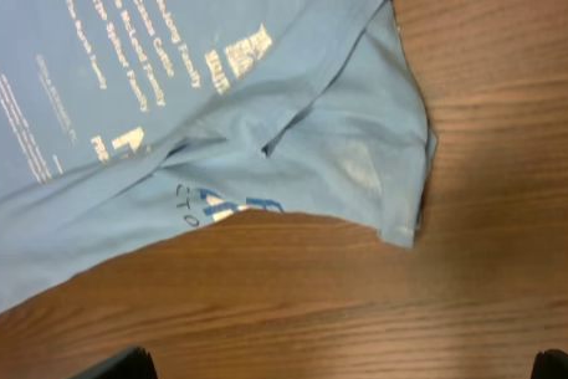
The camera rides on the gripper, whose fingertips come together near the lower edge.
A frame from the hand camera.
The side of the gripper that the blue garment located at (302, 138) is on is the left.
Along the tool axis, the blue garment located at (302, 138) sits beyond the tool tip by 10.4 inches.
